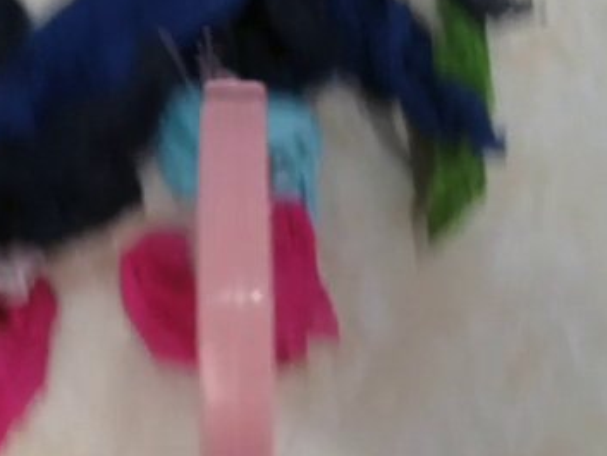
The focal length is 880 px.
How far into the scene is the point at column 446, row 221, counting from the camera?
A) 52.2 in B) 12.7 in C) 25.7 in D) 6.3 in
B)
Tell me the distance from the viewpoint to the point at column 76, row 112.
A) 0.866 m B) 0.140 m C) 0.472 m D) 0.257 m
D)
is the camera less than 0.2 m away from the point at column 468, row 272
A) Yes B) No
B)
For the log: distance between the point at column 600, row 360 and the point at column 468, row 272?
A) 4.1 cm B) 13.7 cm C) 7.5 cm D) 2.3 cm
C)
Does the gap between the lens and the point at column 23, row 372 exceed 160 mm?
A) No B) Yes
B)
